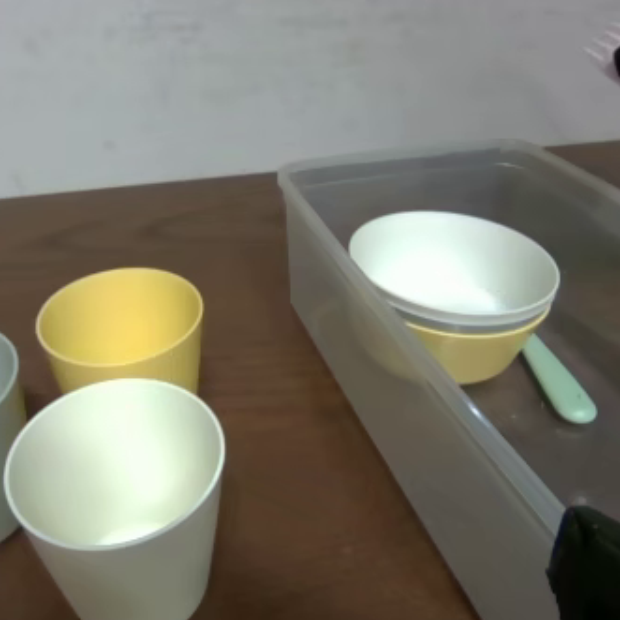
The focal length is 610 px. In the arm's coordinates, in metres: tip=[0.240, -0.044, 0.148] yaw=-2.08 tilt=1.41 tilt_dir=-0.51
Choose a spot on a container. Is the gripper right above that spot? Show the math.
Container: at (433, 456)
Where the gripper would land: below the image
Gap right in the image ≈ 0.078 m
Gap up in the image ≈ 0.115 m
Image right, in the arm's axes = (cos(yaw), sin(yaw)) = (cos(-2.08), sin(-2.08)) = (-0.487, -0.873)
Image up, in the arm's axes = (-sin(yaw), cos(yaw)) = (0.873, -0.487)
Move = gap right × image right + gap up × image up = 0.078 × (-0.487, -0.873) + 0.115 × (0.873, -0.487) = (0.062, -0.124) m
Target = tip + move = (0.240, -0.044) + (0.062, -0.124) = (0.302, -0.168) m
Distance to move = √(0.062² + (-0.124)²) = 0.139 m
Lined up (within 0.02 m)? 0.139 ≥ 0.02, so no
